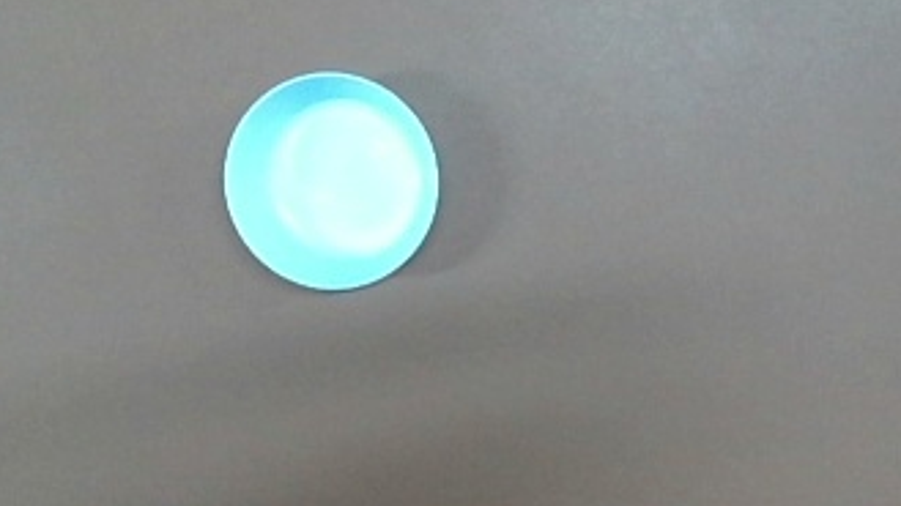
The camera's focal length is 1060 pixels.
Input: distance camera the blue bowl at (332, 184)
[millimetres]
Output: 609 millimetres
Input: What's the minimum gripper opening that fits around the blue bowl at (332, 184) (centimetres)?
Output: 12.1 centimetres
